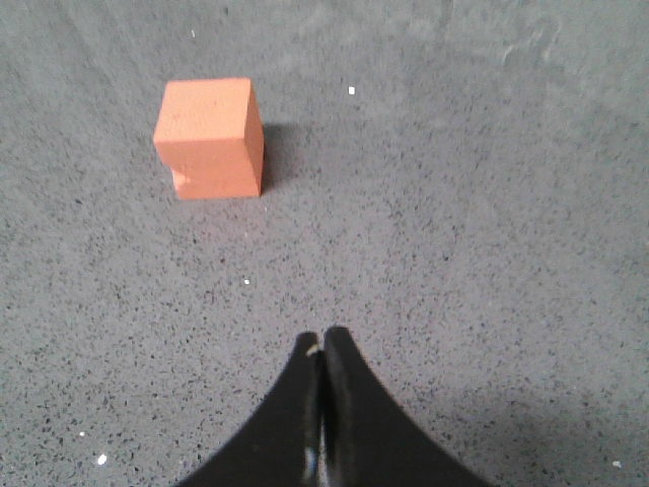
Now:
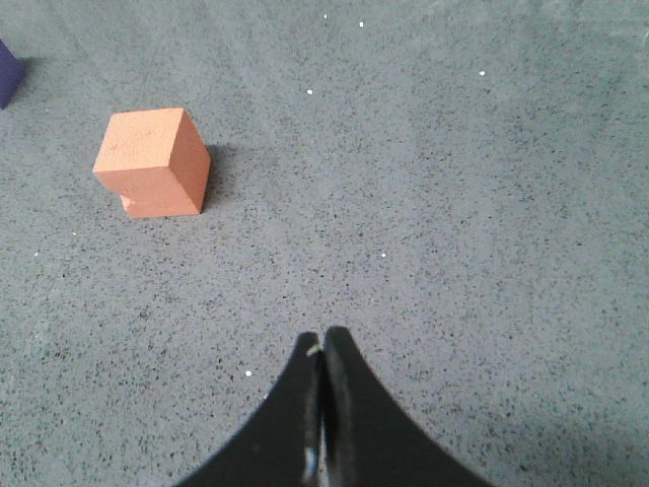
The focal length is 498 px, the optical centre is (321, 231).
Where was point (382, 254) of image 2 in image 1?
[245, 280]
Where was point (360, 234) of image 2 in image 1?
[221, 260]
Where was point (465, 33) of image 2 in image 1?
[336, 49]
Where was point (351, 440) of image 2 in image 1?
on the gripper
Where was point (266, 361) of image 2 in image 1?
[103, 416]
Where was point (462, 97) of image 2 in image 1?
[332, 112]
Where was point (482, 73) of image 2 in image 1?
[351, 88]
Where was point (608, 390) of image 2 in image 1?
[476, 413]
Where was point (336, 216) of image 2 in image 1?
[195, 241]
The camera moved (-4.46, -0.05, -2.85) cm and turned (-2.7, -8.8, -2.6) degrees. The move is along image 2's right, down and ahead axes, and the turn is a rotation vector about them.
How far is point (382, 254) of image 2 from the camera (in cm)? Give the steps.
Match in image 1: (245, 280)
Lens distortion: small
With the camera's turn undone = (245, 280) rotated by (2.7, 8.8, 2.6) degrees = (321, 254)
Parallax in x = 321 - 382 = -61 px
Pixels from centre = 321 - 321 = 0 px
Depth = (focal length × move right - pixels from centre × move ahead) / parallax = (498 × (-4.46) - 0 × (-2.85)) / (-61) = (-2221.08 - 0) / (-61) = -2221.08 / (-61) = 36.4 cm
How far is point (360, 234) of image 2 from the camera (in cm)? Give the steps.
Match in image 1: (221, 260)
Lens distortion: small
With the camera's turn undone = (221, 260) rotated by (2.7, 8.8, 2.6) degrees = (298, 233)
Parallax in x = 298 - 360 = -62 px
Pixels from centre = 298 - 321 = -23 px
Depth = (focal length × move right - pixels from centre × move ahead) / parallax = (498 × (-4.46) - (-23) × (-2.85)) / (-62) = (-2221.08 - 65.55) / (-62) = -2286.63 / (-62) = 36.9 cm
